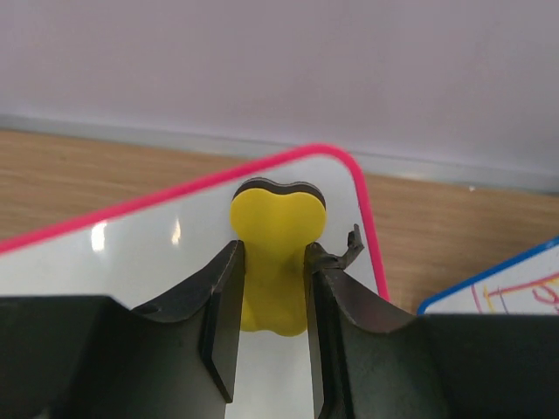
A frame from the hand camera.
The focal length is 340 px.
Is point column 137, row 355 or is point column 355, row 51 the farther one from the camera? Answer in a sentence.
Point column 355, row 51 is deeper.

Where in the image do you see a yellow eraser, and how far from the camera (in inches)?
column 275, row 231, 5.4 inches

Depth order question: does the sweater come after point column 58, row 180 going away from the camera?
I'd need a view that shows the sweater, and this one doesn't.

